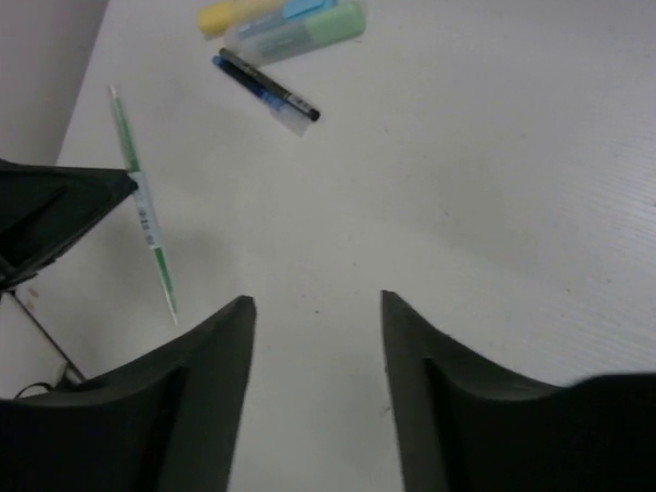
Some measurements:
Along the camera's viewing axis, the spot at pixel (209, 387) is 9.2cm out.
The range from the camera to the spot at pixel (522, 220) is 26.1cm.
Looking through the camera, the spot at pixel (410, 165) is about 30.4cm away.
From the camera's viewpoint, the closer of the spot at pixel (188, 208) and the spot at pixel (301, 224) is the spot at pixel (301, 224).
